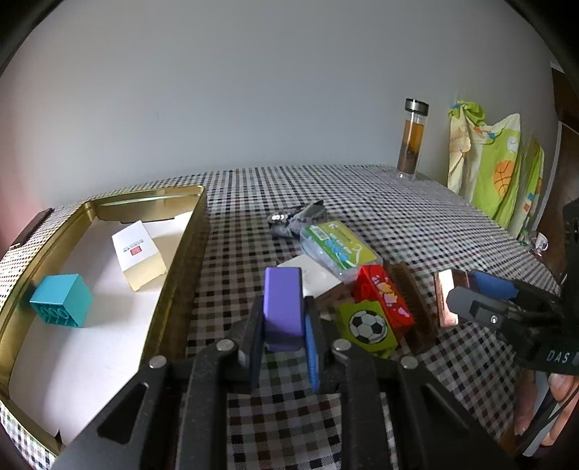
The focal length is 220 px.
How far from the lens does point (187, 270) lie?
6.25 inches

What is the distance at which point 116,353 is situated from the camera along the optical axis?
0.375 ft

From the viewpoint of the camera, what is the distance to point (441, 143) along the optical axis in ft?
1.80

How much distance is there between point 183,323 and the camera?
13.8 cm

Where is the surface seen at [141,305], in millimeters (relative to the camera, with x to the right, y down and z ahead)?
(-120, 50, 154)

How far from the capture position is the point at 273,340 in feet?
0.32

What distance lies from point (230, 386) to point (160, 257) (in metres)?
0.15

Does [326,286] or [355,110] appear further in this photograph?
[355,110]

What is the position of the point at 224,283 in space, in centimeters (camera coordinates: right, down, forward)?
(-5.2, 3.3, 19.1)

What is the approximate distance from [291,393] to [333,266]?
106 mm

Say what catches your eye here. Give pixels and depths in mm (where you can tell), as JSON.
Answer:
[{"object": "checked cloth", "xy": [416, 217], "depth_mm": 317}, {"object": "cream box", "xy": [139, 255], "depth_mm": 166}, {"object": "teal block", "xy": [62, 306]}, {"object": "gold tin", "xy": [181, 260], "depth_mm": 148}, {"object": "purple block", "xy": [283, 307], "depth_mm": 102}]

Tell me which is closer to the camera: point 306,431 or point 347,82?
point 306,431

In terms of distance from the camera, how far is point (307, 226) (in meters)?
0.22

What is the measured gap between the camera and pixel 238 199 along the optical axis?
0.33m

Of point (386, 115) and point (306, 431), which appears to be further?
point (386, 115)

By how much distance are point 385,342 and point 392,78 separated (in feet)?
2.05

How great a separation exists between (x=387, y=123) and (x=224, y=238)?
1.750 ft

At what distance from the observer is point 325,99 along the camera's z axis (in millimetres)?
420
